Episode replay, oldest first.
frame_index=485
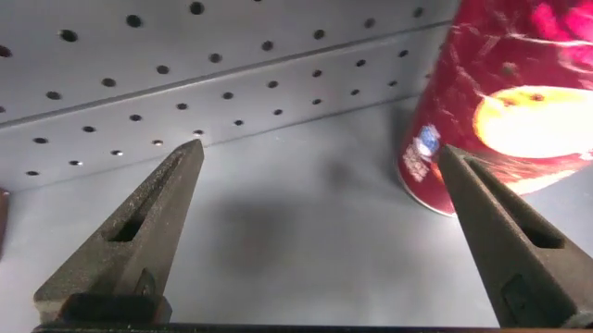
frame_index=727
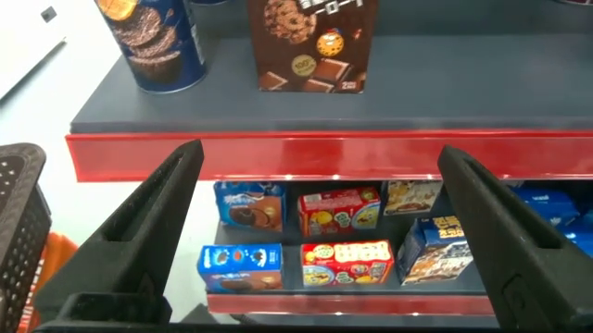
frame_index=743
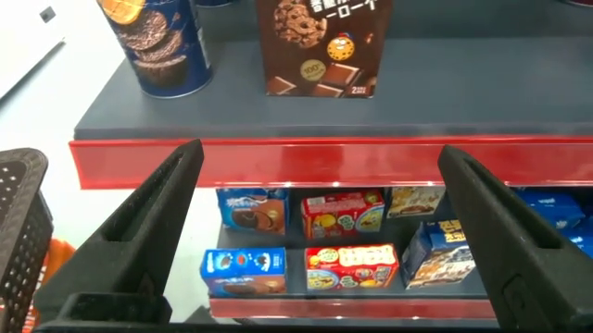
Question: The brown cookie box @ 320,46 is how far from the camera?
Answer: 206 millimeters.

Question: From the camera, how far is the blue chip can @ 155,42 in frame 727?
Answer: 221 millimeters.

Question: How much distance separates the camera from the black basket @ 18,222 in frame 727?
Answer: 237 millimeters.

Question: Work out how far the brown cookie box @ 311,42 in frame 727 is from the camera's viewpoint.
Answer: 211 millimeters.

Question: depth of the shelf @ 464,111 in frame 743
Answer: 229 millimeters.

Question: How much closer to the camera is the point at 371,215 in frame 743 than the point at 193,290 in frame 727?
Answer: 461 millimeters.

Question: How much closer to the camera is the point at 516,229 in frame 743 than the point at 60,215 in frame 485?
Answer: 96 millimeters.

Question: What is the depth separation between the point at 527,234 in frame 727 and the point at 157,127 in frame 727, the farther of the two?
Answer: 148 millimeters.

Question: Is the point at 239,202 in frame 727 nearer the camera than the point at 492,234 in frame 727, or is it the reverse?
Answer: The point at 492,234 in frame 727.

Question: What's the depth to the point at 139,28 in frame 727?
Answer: 212 millimeters.

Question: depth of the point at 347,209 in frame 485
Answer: 174 millimeters.

